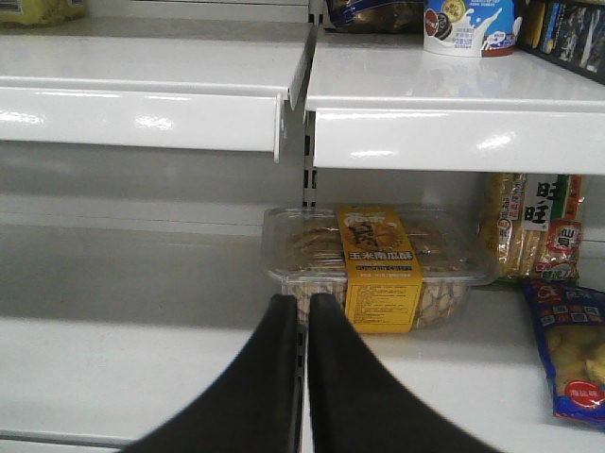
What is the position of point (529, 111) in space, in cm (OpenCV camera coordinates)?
(10.5, -4.7, 21.8)

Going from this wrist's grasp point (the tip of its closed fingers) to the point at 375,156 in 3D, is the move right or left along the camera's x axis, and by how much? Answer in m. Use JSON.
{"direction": "right", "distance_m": 0.035}

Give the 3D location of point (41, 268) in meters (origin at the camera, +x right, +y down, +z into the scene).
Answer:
(-0.339, 0.073, 0.611)

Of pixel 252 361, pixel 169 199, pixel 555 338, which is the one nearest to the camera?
pixel 252 361

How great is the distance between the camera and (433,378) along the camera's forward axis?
1.483 feet

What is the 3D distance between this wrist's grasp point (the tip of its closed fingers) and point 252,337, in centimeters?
3.0

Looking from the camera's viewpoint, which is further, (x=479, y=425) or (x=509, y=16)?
(x=479, y=425)

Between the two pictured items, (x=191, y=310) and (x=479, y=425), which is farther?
(x=191, y=310)

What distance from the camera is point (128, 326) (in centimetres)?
51.4

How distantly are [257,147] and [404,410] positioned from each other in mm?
195

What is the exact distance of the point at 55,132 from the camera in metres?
0.25

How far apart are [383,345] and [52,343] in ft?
1.13

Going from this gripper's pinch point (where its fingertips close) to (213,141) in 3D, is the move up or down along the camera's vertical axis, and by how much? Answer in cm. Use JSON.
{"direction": "up", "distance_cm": 6.8}

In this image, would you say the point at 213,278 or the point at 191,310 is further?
the point at 213,278

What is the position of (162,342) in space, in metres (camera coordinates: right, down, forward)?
(-0.147, 0.137, 0.493)

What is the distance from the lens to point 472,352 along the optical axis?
0.48 m

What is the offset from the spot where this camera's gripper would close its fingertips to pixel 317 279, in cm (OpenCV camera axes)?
(1.4, 3.6, 33.4)

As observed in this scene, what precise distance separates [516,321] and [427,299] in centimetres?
13.5

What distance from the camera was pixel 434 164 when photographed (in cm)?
22.4

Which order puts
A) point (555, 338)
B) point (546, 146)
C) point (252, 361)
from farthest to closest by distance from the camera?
point (555, 338), point (546, 146), point (252, 361)

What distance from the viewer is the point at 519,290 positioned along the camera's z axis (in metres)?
0.58

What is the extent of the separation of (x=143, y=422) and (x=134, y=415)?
0.037ft

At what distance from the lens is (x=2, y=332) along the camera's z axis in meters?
0.50

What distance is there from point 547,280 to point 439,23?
368 mm

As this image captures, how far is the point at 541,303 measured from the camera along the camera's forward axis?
0.52 meters

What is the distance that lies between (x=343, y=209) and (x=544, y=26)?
11.78 inches

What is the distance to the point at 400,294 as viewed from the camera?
45.9 centimetres
